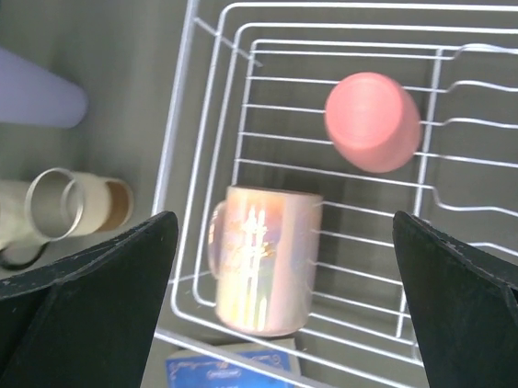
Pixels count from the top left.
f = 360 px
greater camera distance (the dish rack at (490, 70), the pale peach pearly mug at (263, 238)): the dish rack
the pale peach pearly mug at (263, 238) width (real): 9.5cm
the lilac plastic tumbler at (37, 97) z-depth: 41.1cm
